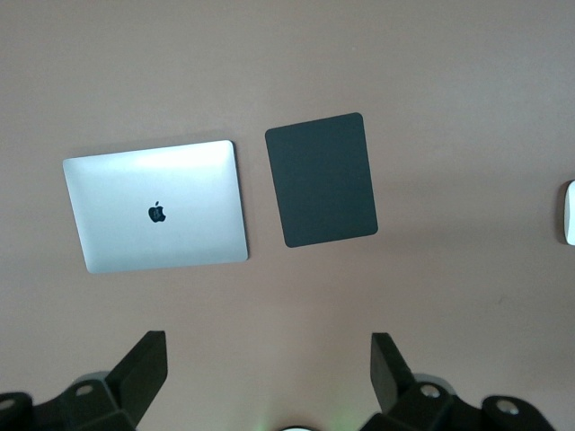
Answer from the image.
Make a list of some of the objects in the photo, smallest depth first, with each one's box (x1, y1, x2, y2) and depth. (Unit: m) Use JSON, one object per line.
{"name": "black mouse pad", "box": [265, 113, 377, 247], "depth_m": 0.591}
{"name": "silver laptop", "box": [63, 141, 248, 273], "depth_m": 0.610}

